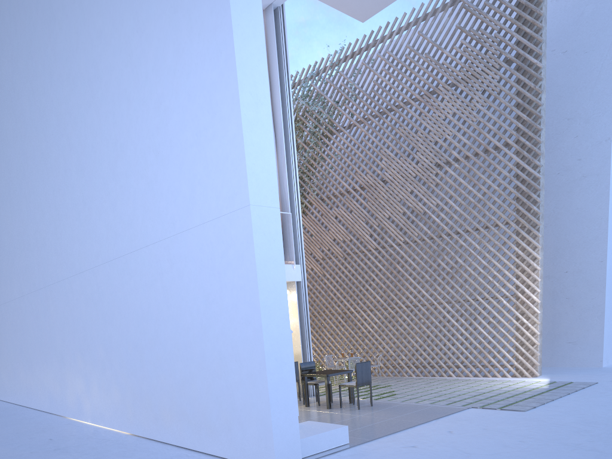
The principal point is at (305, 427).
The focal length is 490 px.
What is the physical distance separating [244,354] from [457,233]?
4.18 metres

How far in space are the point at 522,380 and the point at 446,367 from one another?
41.1 inches

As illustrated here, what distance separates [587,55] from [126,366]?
19.4 feet

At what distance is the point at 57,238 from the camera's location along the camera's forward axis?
14.9ft

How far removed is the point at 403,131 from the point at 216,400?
15.4 ft

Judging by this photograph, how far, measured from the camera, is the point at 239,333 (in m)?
2.71

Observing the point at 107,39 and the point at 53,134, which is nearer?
the point at 107,39

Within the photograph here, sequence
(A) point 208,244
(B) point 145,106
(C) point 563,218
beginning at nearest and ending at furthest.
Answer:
(A) point 208,244
(B) point 145,106
(C) point 563,218

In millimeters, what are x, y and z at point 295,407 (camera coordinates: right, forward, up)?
(-59, 2763, 109)

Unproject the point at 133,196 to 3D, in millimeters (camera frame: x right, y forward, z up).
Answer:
(-1157, 3299, 1545)

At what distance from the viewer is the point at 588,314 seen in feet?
19.2

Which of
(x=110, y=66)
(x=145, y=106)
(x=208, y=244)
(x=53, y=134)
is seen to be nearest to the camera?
(x=208, y=244)

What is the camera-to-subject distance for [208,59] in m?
2.45

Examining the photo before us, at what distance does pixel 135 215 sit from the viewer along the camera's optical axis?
333cm

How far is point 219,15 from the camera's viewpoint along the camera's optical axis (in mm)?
2327

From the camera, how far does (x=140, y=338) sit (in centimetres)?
366

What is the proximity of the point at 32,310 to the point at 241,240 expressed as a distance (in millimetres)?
4129

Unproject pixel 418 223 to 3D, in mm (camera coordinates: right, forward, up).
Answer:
(1359, 5964, 2474)

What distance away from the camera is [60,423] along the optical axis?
509 cm

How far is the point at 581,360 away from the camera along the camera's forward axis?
600 cm

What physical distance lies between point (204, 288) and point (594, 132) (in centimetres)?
518

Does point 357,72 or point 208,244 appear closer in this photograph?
point 208,244
